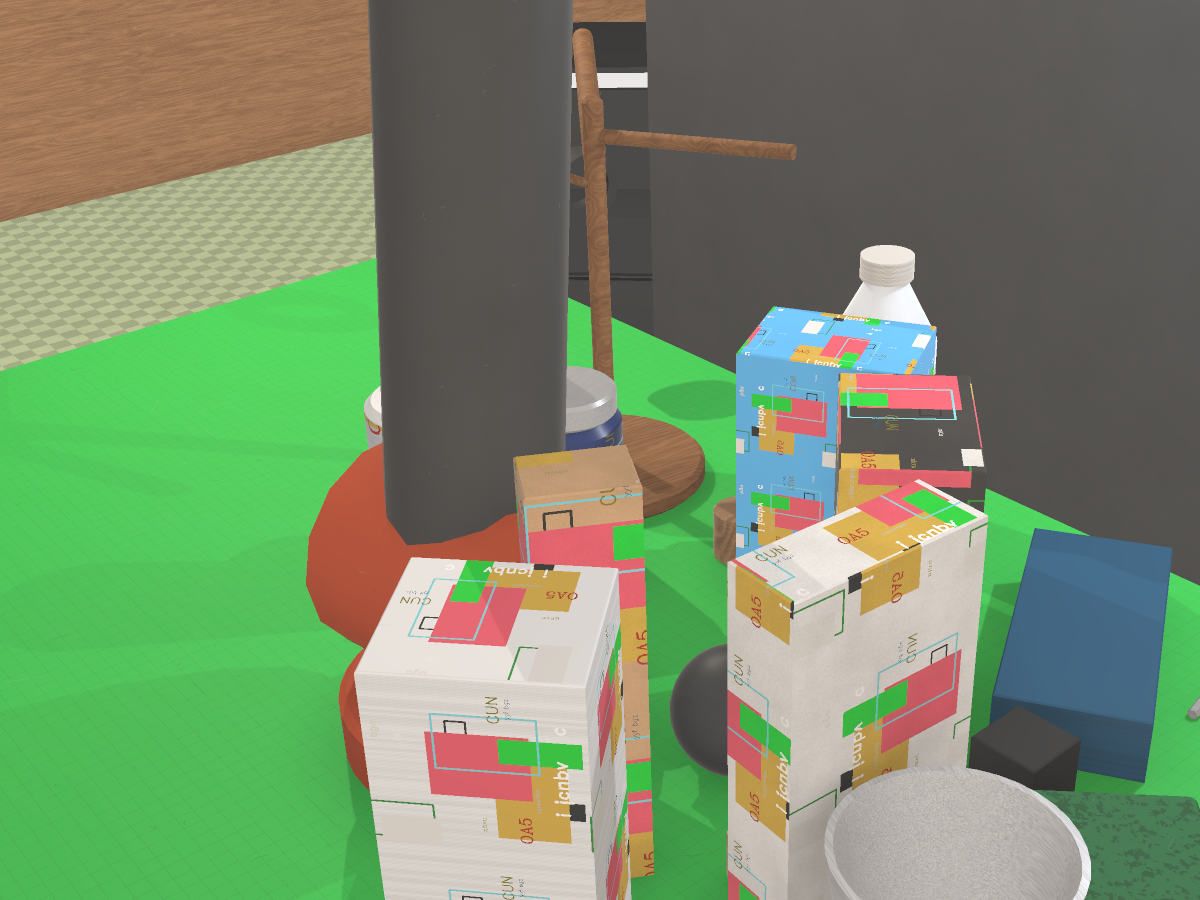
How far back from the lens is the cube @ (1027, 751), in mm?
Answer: Around 704 mm.
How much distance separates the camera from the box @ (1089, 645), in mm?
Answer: I'd estimate 771 mm.
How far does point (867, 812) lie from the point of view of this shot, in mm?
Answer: About 591 mm from the camera.
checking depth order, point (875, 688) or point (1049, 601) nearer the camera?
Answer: Going with point (875, 688).
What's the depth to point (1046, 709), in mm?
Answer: 733 mm from the camera.
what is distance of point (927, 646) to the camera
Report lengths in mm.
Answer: 593 mm from the camera.
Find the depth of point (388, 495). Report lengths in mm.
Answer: Its depth is about 706 mm.
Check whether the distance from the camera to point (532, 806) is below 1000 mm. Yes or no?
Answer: yes
